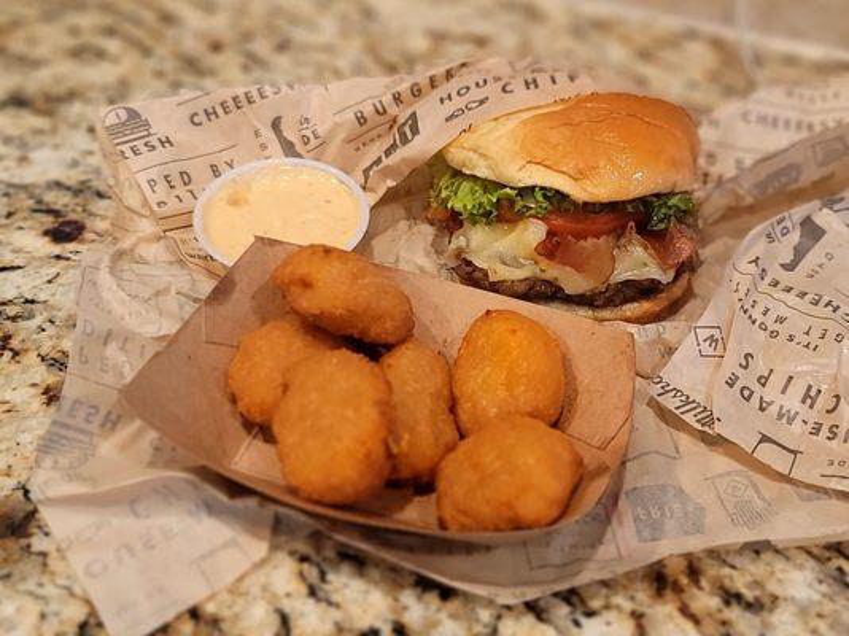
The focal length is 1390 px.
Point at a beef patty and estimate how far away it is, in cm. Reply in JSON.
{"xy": [555, 290], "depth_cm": 55.1}
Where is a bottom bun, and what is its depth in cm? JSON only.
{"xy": [593, 302], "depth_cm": 55.3}
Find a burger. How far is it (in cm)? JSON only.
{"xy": [574, 204], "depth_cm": 54.2}
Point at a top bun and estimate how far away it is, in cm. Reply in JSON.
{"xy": [585, 147], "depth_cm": 53.2}
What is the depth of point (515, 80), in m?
0.57
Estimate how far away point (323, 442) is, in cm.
42.2
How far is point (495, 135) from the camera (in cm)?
54.4
